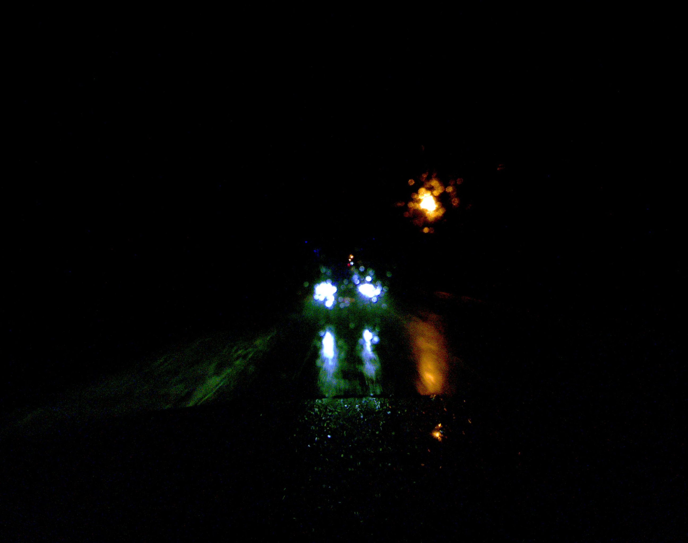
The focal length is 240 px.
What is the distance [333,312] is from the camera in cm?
966

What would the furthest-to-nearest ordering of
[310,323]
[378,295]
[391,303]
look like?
[378,295] → [391,303] → [310,323]

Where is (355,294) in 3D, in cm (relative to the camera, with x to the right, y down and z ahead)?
(36, 74, 896)

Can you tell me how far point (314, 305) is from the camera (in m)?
11.6

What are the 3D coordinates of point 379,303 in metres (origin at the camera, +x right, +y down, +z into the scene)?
(1.62, 1.41, 11.43)

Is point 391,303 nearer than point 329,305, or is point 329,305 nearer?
point 329,305

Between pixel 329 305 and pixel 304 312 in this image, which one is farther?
pixel 304 312

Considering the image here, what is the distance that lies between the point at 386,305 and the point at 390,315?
2.37 m

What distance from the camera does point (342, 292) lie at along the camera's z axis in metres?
8.69

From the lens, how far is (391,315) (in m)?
8.47

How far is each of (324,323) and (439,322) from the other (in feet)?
11.8

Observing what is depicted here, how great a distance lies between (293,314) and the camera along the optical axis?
9.11 metres

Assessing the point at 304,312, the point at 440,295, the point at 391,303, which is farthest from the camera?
the point at 440,295

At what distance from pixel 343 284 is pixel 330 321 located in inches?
54.6

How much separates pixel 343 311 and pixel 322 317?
2.77 ft

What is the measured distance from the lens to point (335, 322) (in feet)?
25.8

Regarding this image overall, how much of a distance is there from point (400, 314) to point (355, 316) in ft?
5.44

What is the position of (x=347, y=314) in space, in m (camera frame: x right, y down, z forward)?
(0.06, 1.39, 8.27)

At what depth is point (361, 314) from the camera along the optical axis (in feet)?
28.7

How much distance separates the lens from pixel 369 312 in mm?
9137

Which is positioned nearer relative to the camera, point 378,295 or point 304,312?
point 304,312

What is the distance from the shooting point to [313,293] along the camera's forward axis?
59.3 ft

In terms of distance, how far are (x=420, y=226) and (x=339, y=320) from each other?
15.2m
